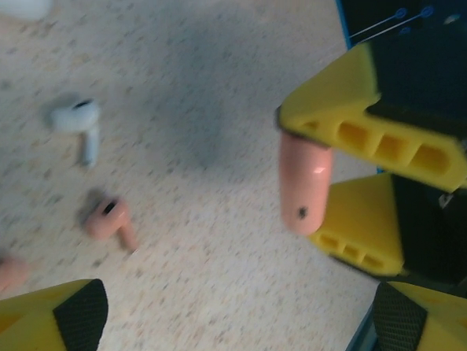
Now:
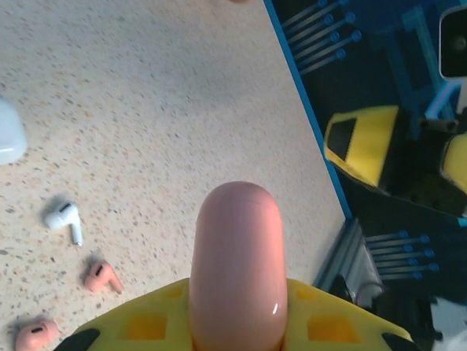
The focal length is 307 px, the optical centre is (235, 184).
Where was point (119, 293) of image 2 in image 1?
[132, 252]
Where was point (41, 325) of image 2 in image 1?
[1, 260]
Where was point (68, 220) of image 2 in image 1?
[81, 126]
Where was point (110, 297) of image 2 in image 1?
[117, 257]
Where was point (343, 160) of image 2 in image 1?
moved
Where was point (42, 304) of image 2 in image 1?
[13, 231]
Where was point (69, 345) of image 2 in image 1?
on the gripper
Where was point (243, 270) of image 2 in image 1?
moved
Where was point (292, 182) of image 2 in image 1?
hidden
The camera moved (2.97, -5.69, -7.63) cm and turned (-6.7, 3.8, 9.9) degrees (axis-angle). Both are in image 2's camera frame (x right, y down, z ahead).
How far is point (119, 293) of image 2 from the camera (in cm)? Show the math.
Same point in image 1: (132, 252)
Lens distortion: small
With the camera's turn undone = (132, 252) rotated by (6.7, -3.8, -9.9) degrees = (122, 235)
Parallax in y = 235 - 293 = -58 px
Pixels from centre = 235 - 184 = 51 px
Depth = (focal length * move down - pixels from centre * move ahead) / parallax = (307 * (-5.69) - 51 * (-7.63)) / (-58) = (-1746.83 - (-389.13)) / (-58) = -1357.7 / (-58) = 23.4 cm
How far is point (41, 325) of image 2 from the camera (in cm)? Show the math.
Same point in image 1: (1, 260)
Lens distortion: small
With the camera's turn undone = (1, 260) rotated by (6.7, -3.8, -9.9) degrees = (-11, 267)
Parallax in y = 267 - 325 = -58 px
Pixels from centre = 267 - 184 = 83 px
Depth = (focal length * move down - pixels from centre * move ahead) / parallax = (307 * (-5.69) - 83 * (-7.63)) / (-58) = (-1746.83 - (-633.29)) / (-58) = -1113.54 / (-58) = 19.2 cm
